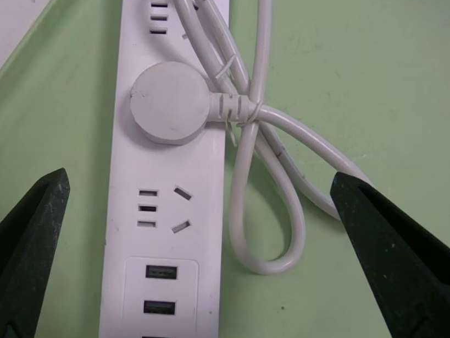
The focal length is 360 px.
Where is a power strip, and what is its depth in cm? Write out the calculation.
Pixel: (160, 307)
Edges: (109, 186), (222, 194)
Size in the image = sqrt((222 - 109)^2 + (194 - 186)^2) = 113 px
True size ≈ 4.7 cm
Depth = focal length * true size / size in the image = 360 * 4.7 / 113 = 15.0 cm
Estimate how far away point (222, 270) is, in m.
0.173
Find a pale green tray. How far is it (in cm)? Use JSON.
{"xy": [399, 70], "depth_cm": 18.2}
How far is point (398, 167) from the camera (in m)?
0.176
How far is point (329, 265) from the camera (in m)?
0.172
